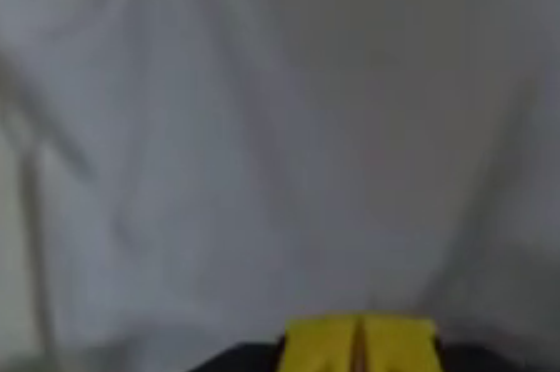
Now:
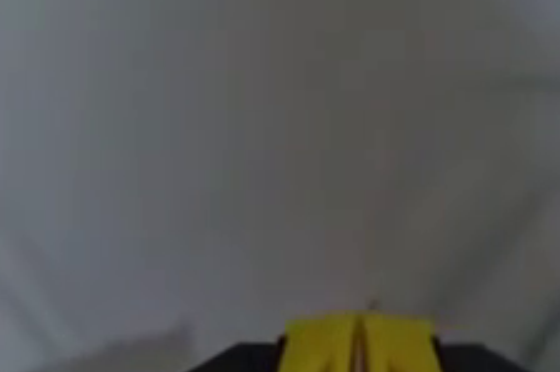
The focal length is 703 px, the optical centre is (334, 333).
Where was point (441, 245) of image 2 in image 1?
[543, 183]
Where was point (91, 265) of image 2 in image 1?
[317, 80]
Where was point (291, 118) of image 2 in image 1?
[464, 57]
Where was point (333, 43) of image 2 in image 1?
[500, 27]
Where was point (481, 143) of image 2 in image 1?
out of view
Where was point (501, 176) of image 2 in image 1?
out of view
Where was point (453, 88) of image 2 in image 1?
out of view
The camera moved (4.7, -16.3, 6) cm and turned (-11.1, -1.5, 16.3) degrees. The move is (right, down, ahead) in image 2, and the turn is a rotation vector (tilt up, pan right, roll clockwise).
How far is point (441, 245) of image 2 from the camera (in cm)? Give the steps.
In image 1: (543, 183)
Lens distortion: too large to triangulate
Estimated depth ≈ 32.7 cm
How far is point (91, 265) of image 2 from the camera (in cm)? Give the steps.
In image 1: (317, 80)
Lens distortion: too large to triangulate
Estimated depth ≈ 26.0 cm
